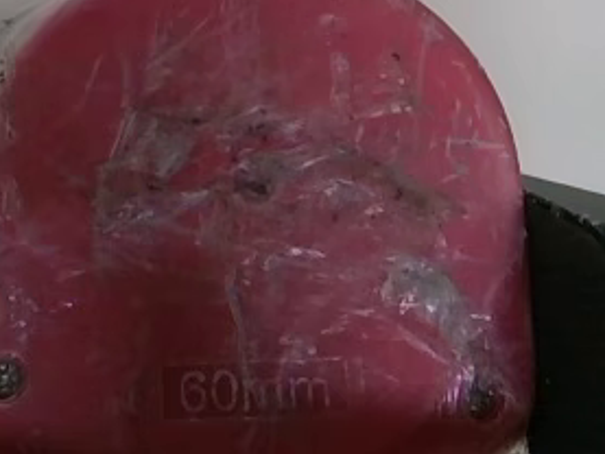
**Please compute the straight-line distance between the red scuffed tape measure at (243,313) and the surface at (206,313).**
around 0.3 centimeters

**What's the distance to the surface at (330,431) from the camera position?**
around 8.0 centimeters

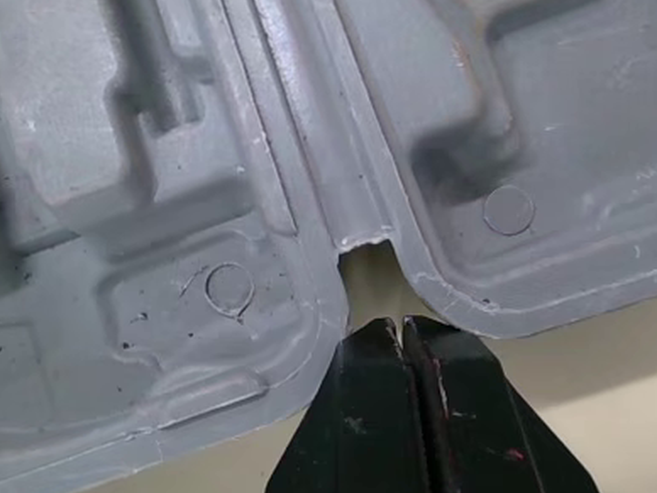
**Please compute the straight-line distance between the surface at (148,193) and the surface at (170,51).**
around 2.3 centimeters

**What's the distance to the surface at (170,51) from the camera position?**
around 10.7 centimeters

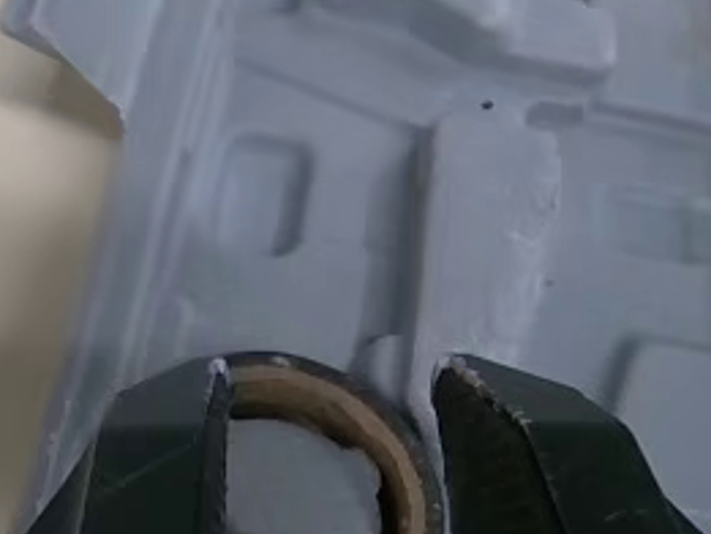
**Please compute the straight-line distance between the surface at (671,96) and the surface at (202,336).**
around 9.3 centimeters

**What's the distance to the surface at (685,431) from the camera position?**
around 14.8 centimeters

